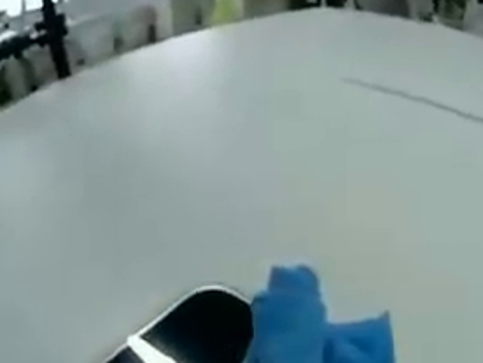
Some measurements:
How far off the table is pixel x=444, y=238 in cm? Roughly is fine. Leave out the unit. 0
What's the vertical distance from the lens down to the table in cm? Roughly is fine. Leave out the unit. 14
